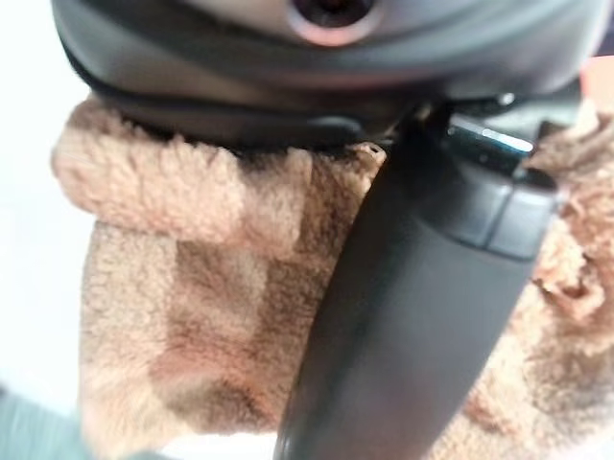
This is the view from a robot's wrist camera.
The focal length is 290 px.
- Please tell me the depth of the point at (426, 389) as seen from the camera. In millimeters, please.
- Somewhere near 66 millimeters.
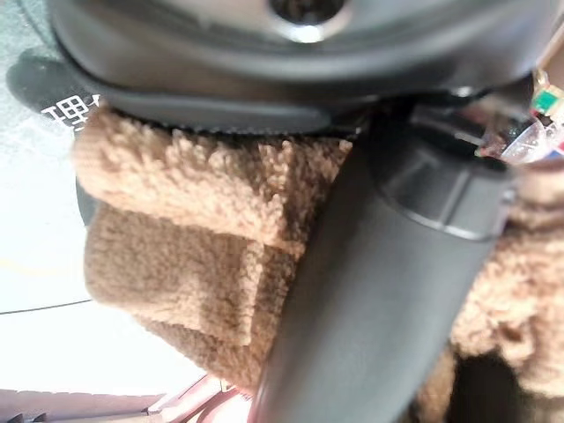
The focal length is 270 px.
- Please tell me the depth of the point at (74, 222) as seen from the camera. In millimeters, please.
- Somewhere near 268 millimeters.
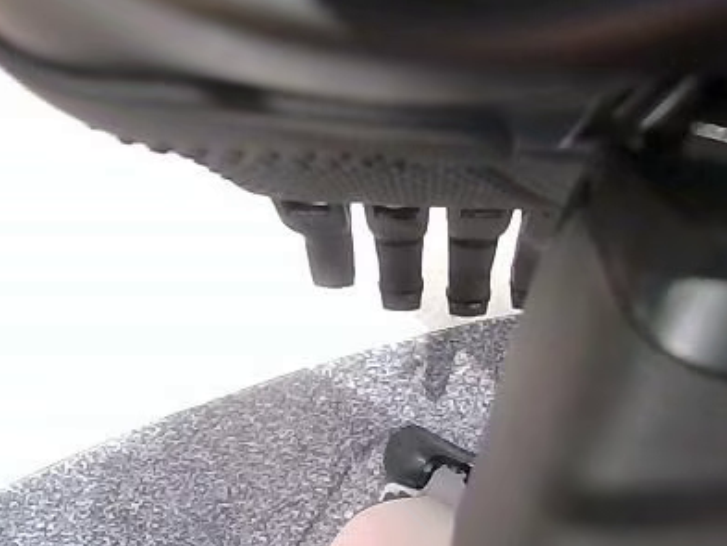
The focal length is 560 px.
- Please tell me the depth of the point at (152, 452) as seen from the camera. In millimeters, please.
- Somewhere near 529 millimeters.
